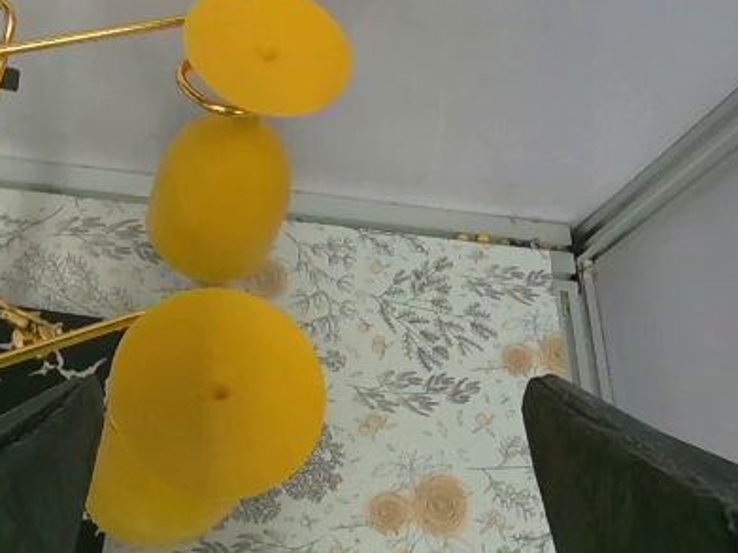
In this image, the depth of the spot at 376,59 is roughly 496 millimeters.
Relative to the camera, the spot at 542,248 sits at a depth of 693 millimeters.
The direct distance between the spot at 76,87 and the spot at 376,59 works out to 210 millimeters.
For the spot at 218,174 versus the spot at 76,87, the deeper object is the spot at 76,87.
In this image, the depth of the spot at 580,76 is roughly 523 millimeters.
